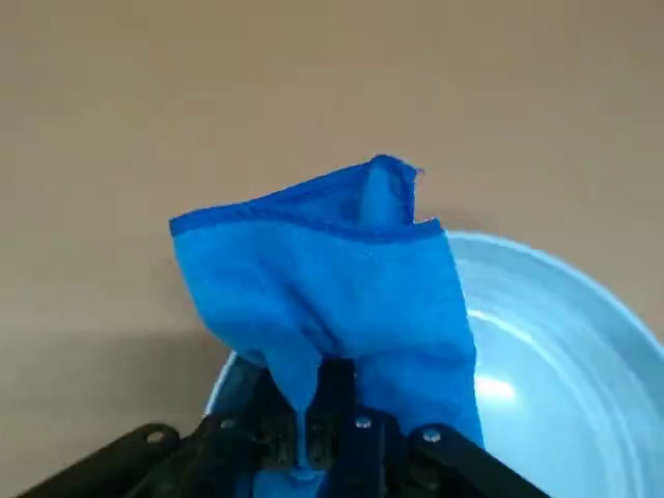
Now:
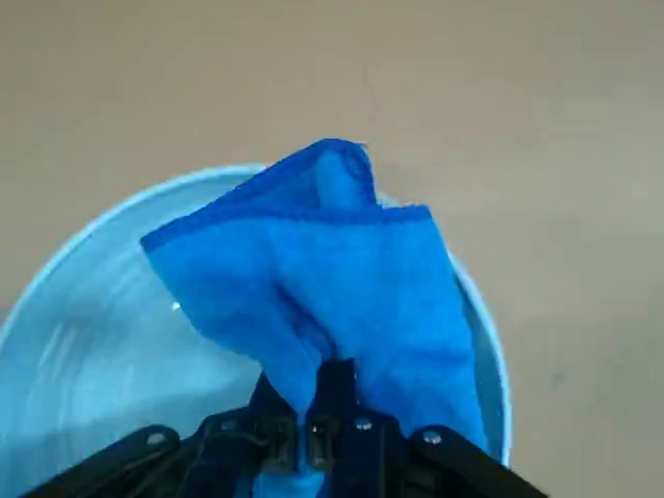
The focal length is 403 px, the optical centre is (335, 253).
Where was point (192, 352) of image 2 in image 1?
hidden
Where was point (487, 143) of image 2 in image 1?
out of view
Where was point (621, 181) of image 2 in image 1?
out of view
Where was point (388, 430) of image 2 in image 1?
on the gripper
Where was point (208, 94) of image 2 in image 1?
[422, 163]
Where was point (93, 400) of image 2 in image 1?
hidden
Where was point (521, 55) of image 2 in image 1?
out of view
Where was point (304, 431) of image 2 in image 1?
on the gripper
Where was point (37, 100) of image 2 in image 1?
[282, 149]
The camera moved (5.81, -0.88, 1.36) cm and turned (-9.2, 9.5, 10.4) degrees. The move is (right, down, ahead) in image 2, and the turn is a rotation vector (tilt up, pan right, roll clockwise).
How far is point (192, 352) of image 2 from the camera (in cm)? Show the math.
Same point in image 1: hidden, so can't triangulate
Depth by eye ≈ 16.9 cm
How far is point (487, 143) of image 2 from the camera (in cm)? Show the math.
Same point in image 1: out of view, so can't triangulate
Depth by eye ≈ 20.4 cm
